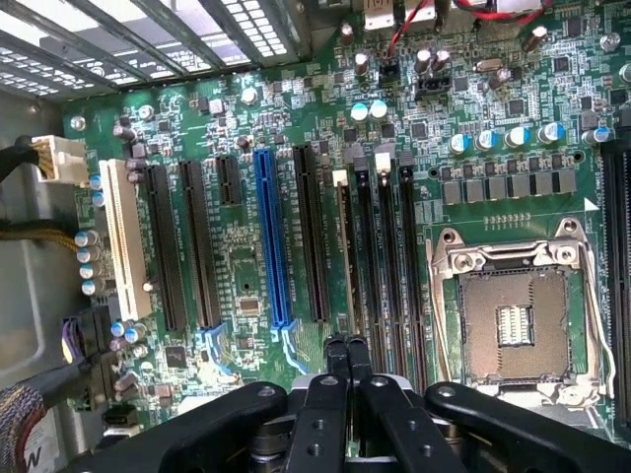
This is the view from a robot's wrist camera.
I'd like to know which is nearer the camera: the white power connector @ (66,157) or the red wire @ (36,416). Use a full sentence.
Out of the white power connector @ (66,157) and the red wire @ (36,416), closest to the camera is the red wire.
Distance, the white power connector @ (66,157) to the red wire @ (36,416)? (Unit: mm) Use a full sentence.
The red wire @ (36,416) lies at a distance from the white power connector @ (66,157) of about 123 mm.
